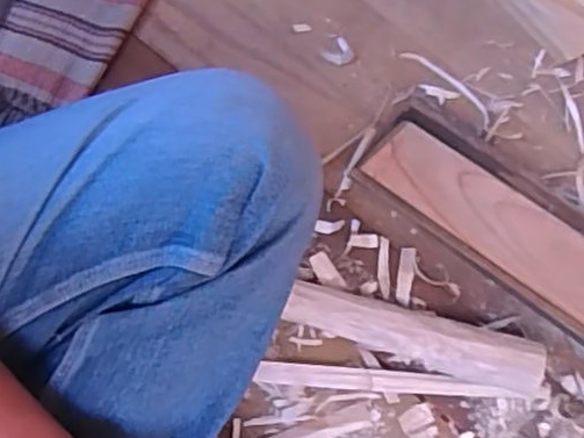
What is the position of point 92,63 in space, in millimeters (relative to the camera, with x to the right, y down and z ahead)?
(-183, -143, 651)

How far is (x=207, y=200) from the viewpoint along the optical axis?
0.402m

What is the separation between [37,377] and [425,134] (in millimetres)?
376

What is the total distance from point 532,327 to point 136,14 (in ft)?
1.481

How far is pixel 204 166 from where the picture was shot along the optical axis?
0.403 m

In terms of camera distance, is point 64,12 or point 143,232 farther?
point 64,12

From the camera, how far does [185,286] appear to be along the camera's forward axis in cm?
41.3

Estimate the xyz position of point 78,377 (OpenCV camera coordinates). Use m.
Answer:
(-0.126, 0.093, 0.427)

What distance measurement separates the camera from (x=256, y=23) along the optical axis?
698 millimetres

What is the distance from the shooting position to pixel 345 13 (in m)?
0.709

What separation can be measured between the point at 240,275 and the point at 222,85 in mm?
111

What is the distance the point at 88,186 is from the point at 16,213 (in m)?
0.048

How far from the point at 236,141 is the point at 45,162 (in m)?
0.113

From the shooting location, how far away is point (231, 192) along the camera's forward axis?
1.325 feet

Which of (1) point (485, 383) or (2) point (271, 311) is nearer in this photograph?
(2) point (271, 311)

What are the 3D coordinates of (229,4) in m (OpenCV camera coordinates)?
(-0.060, -0.206, 0.695)

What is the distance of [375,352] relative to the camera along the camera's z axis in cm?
65.1

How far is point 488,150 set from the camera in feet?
2.144

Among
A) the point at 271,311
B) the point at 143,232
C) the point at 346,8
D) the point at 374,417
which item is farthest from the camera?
the point at 346,8

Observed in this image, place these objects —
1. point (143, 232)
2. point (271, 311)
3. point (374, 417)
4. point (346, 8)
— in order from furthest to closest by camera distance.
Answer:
1. point (346, 8)
2. point (374, 417)
3. point (271, 311)
4. point (143, 232)

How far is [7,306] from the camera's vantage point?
1.366 feet

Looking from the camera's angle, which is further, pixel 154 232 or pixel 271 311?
pixel 271 311

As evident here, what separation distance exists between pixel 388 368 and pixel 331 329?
6.1 cm
